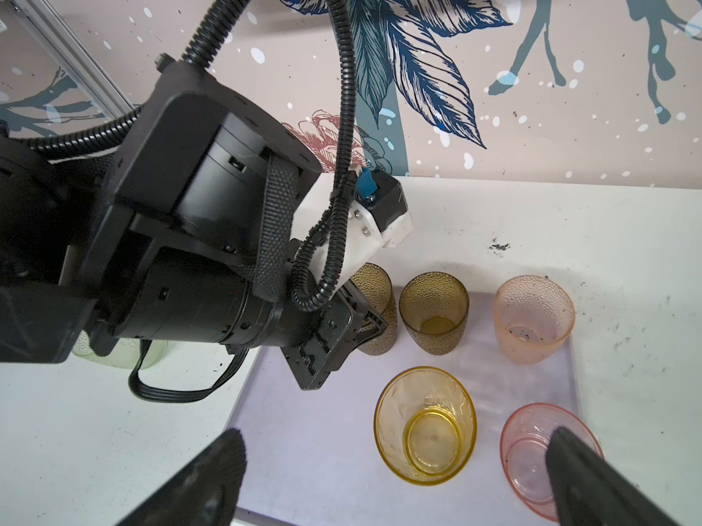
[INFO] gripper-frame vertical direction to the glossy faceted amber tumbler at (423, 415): down
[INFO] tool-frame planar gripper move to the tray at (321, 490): left: 7.5 centimetres, then down: 24.4 centimetres
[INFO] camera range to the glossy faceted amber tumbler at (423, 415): 32.9 centimetres
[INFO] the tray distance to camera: 31.2 centimetres
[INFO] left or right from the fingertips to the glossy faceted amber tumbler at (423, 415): right
